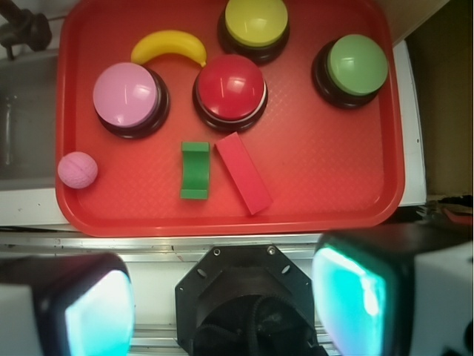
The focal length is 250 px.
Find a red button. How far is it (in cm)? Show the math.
Pixel: (230, 86)
Opposite edges: (195, 87), (265, 87)
Size in the image = 265 − 195 = 70 px
Real size ≈ 7.5 cm
Depth = focal length × real size / size in the image = 250 × 7.5 / 70 = 26.8 cm
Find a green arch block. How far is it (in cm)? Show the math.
Pixel: (195, 169)
Opposite edges: (195, 199), (196, 142)
Size in the image = √((196 − 195)² + (199 − 142)²) = 57 px
Real size ≈ 6.0 cm
Depth = focal length × real size / size in the image = 250 × 6.0 / 57 = 26.3 cm
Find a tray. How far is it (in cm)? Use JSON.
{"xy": [333, 192], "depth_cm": 29.0}
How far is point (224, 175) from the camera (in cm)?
28.6
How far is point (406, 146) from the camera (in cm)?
29.9
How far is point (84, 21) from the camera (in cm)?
28.9
